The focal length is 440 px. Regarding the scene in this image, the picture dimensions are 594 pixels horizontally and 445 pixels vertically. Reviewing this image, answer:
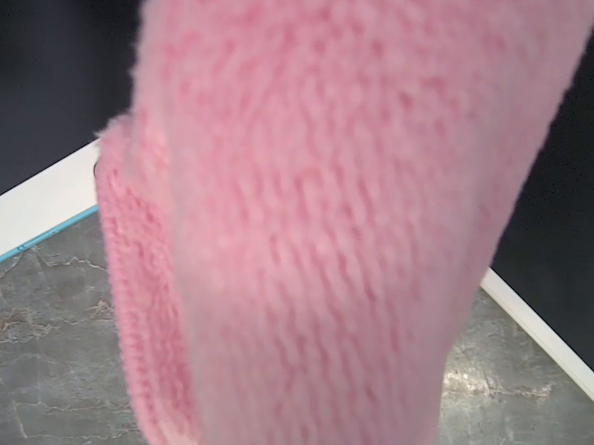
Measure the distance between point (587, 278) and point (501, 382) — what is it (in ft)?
0.18

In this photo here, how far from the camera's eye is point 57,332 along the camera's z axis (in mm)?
244

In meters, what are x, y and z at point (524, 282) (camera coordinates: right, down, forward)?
(0.099, 0.025, 0.188)

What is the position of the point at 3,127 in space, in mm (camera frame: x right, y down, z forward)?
(-151, -45, 228)

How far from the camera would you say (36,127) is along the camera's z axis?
223 mm

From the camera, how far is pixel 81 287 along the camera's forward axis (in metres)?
0.24

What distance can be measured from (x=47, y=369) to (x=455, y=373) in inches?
8.76

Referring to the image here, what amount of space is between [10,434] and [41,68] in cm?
20.2

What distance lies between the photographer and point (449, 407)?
7.94 inches

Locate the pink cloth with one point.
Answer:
[320,227]

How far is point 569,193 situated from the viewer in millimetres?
180

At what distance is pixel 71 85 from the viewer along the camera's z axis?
217mm

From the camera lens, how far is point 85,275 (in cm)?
23.5

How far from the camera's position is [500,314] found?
0.19 meters
